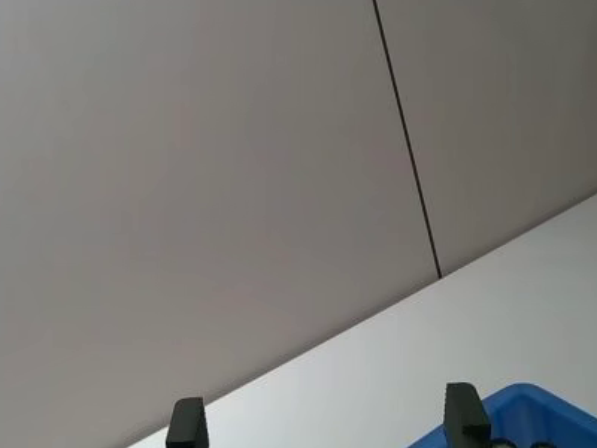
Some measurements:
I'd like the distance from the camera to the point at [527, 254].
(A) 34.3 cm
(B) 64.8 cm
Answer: B
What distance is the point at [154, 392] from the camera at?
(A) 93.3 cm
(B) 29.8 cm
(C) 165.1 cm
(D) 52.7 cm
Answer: D
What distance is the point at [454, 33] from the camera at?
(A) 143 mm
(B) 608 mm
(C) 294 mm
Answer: B
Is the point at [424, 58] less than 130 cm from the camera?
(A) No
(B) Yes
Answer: B
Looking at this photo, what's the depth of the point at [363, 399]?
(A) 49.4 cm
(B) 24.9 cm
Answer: A
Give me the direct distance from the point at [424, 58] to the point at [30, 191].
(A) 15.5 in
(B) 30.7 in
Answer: A
